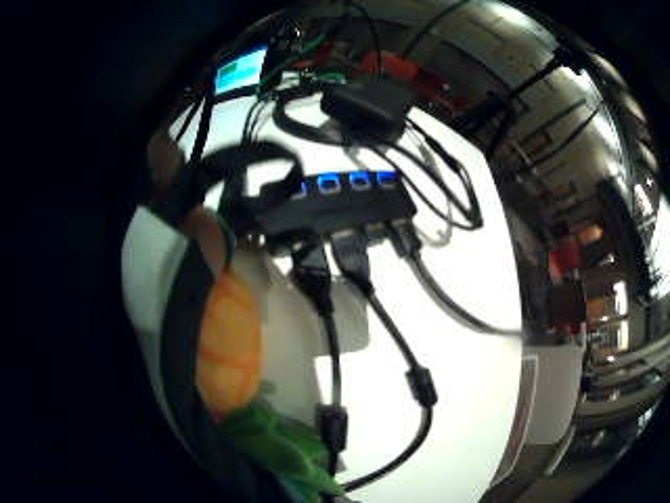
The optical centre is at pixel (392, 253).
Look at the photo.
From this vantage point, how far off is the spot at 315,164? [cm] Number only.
13
